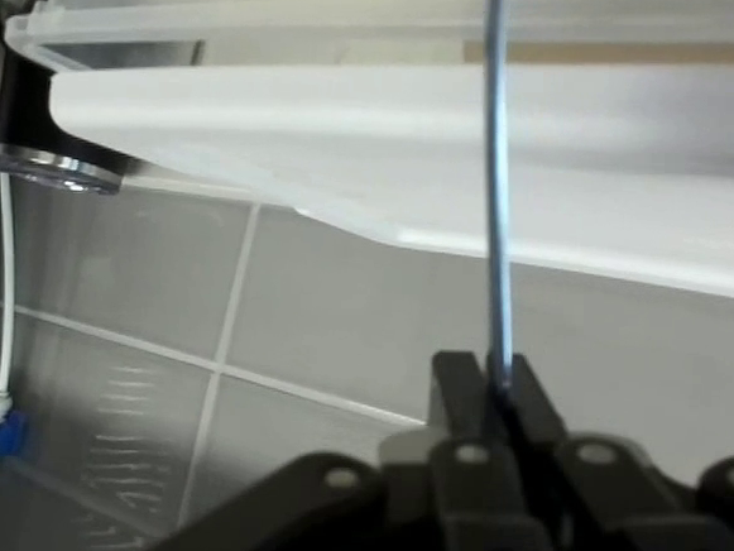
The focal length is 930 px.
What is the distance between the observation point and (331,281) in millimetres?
504

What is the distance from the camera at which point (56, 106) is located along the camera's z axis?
0.867ft

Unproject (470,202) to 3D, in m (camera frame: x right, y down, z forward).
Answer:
(0.032, -0.022, 0.290)

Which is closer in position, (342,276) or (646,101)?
(646,101)

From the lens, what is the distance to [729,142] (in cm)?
16.1

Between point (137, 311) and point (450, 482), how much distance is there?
19.19 inches

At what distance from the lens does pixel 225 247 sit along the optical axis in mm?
551

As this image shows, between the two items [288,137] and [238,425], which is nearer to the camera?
[288,137]

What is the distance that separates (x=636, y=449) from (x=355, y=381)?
0.356 m

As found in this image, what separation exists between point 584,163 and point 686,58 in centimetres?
3.4

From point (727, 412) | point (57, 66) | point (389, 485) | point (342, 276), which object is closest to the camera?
point (389, 485)

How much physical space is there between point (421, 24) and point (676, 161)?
2.05 inches

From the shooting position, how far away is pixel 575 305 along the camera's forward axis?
0.431m

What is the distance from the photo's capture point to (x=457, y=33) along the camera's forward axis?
171mm

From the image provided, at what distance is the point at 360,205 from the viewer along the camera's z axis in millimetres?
351

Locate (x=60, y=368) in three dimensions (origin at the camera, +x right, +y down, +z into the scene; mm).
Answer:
(-208, 63, 613)

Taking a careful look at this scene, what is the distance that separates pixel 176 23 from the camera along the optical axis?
0.662 ft
